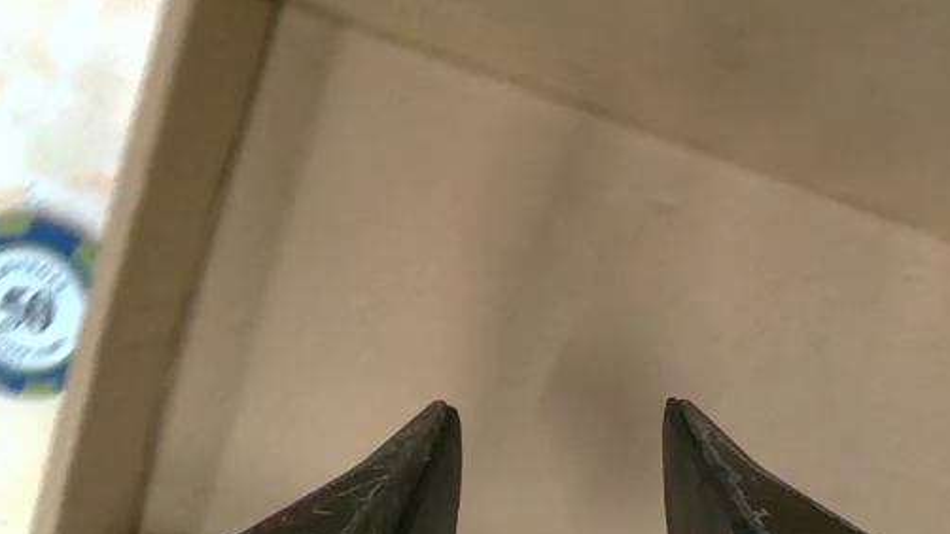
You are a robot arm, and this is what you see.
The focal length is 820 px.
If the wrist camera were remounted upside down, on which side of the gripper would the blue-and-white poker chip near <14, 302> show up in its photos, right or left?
Right

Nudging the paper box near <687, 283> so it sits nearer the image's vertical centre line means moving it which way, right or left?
Left

